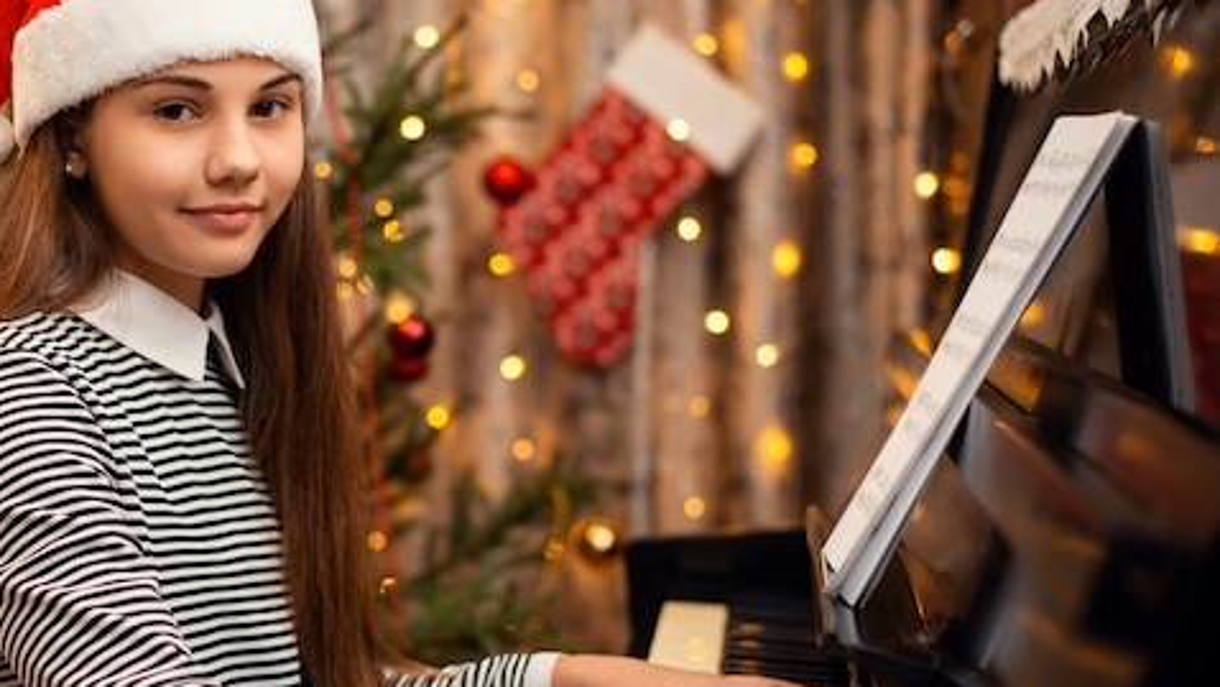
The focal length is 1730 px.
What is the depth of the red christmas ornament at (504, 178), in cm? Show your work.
Endpoints: (482, 180), (532, 180)
Physical span: about 9.4 cm
Apparent span = 532 - 482 = 50 px
Distance from the camera = focal length * physical span / apparent span = 1730 * 9.4 / 50 = 325.2 cm
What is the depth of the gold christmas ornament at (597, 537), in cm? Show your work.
Endpoints: (571, 538), (623, 538)
Physical span: about 9.0 cm
Apparent span = 623 - 571 = 52 px
Distance from the camera = focal length * physical span / apparent span = 1730 * 9.0 / 52 = 299.4 cm
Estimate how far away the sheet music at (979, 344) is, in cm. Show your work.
Endpoints: (1100, 114), (828, 595)
Physical span: about 37.2 cm
Apparent span = sqrt((1100 - 828)^2 + (595 - 114)^2) = 553 px
Distance from the camera = focal length * physical span / apparent span = 1730 * 37.2 / 553 = 116.4 cm
